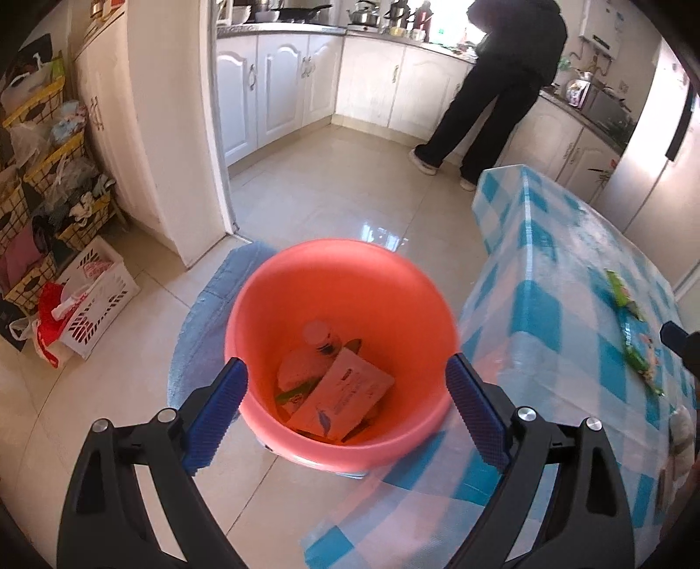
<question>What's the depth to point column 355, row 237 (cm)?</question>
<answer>107.3 centimetres</answer>
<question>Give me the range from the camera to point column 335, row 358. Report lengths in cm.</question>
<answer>38.2 centimetres</answer>
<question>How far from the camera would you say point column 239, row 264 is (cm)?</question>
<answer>29.1 centimetres</answer>
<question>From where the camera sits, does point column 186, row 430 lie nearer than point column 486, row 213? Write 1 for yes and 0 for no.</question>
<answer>1</answer>
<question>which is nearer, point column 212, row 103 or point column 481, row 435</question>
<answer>point column 481, row 435</answer>
